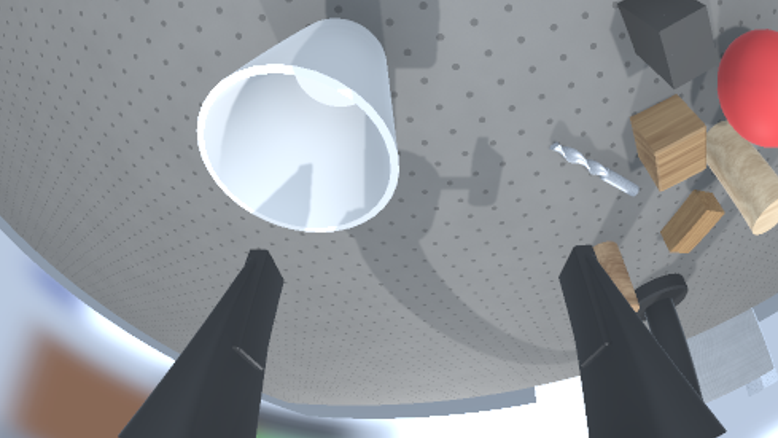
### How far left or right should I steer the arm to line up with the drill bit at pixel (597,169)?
Right by 4.9 in.

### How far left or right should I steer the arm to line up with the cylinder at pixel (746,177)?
Right by 8.7 in.

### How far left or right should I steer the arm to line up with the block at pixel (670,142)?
Right by 5.8 in.

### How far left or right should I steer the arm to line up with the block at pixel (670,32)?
Right by 4.4 in.

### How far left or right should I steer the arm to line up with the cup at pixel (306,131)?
Left by 2.3 in.

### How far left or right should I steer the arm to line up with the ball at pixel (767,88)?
Right by 7.3 in.

